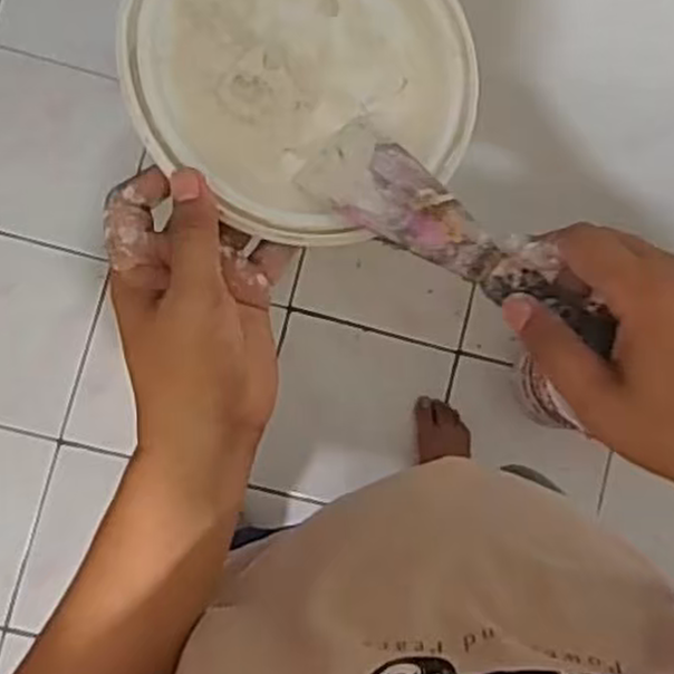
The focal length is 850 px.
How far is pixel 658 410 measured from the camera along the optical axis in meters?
0.322

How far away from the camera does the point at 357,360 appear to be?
4.727 ft

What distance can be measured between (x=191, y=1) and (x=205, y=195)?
0.100 metres

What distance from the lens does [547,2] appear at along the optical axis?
1.833 feet

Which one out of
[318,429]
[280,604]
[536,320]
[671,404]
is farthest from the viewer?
[318,429]

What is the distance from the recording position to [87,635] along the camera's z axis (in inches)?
14.96

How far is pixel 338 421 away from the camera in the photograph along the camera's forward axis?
1.425 meters

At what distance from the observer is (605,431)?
0.337 metres

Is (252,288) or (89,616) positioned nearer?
(89,616)

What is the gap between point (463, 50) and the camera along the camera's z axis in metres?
0.446

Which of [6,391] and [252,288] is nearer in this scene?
[252,288]

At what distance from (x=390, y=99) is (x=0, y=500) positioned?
1.290m

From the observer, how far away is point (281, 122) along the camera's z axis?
0.414m

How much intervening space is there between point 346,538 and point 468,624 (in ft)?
0.300

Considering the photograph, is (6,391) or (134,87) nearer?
(134,87)

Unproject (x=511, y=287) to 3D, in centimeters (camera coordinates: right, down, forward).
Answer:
(7.9, -2.3, 38.3)

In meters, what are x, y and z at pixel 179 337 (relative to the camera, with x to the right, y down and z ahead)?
(-0.068, 0.000, 0.368)

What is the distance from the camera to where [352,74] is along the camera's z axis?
17.16 inches

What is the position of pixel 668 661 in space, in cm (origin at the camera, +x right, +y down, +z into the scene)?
(13.4, 13.1, 34.3)

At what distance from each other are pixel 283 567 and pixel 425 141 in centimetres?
23.0

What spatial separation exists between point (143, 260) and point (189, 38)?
0.364 feet

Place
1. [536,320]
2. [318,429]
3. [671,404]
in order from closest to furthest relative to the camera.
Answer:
1. [671,404]
2. [536,320]
3. [318,429]

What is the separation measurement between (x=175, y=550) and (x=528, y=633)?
0.520 ft
